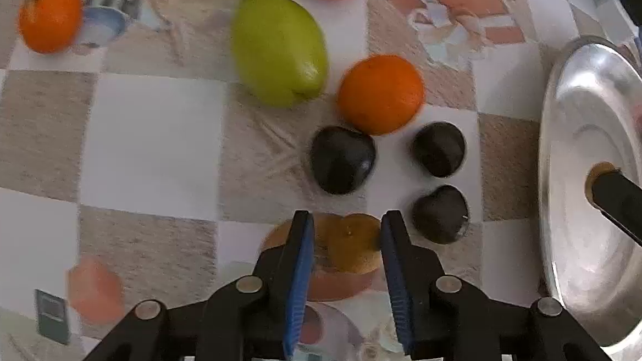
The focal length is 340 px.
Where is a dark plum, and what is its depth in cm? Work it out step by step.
Pixel: (343, 155)
Endpoints: (333, 193), (349, 129)
Size in the image = √((349 − 333)² + (193 − 129)²) = 66 px
True size ≈ 2.7 cm
Depth = focal length × true size / size in the image = 340 × 2.7 / 66 = 13.9 cm
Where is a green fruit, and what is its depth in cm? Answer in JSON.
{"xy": [279, 48], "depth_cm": 12.0}
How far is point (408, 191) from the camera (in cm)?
15.8
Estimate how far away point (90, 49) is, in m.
0.13
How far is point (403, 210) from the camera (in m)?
0.15
